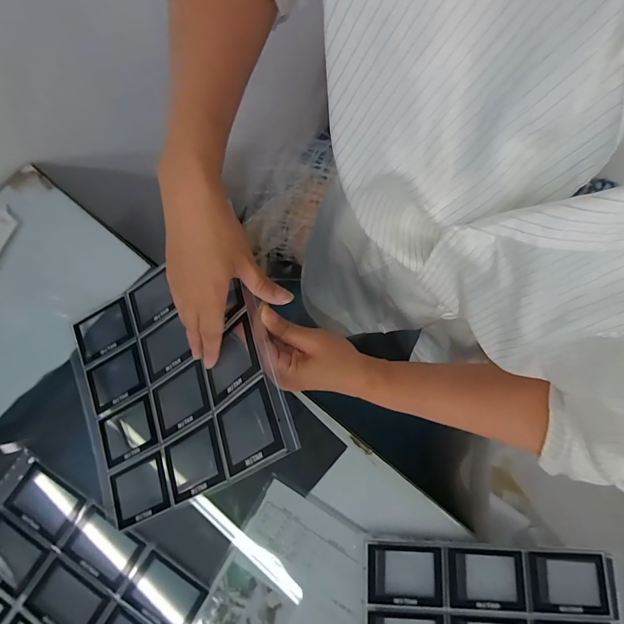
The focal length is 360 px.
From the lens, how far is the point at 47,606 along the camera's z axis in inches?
16.35

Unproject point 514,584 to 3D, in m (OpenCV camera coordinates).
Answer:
(0.234, 0.314, 0.413)

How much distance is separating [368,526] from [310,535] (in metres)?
0.070

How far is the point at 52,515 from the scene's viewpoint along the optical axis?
44.0cm

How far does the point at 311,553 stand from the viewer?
430mm

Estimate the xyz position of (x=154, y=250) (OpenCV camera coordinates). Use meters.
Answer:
(-0.386, -0.150, 0.876)

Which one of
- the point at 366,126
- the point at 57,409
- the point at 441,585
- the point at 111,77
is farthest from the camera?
the point at 111,77

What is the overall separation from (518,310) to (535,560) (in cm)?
38.0

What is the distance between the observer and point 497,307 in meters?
0.231

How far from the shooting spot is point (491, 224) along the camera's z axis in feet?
0.584

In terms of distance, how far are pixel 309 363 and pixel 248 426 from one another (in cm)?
22.4

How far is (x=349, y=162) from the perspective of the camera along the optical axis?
0.215 meters

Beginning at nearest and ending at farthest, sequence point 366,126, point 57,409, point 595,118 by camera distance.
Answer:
point 595,118, point 366,126, point 57,409

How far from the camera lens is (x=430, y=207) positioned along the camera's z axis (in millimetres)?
212

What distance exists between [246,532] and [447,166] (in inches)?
17.90

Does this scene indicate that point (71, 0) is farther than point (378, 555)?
Yes

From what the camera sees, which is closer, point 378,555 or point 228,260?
point 228,260

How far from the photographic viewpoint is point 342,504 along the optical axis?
448mm

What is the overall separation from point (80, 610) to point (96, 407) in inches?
8.94

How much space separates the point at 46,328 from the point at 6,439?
0.173 m

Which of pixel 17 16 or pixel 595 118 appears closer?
pixel 595 118

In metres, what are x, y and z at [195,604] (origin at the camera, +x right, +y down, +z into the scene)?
(-0.133, 0.335, 0.410)

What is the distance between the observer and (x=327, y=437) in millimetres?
492
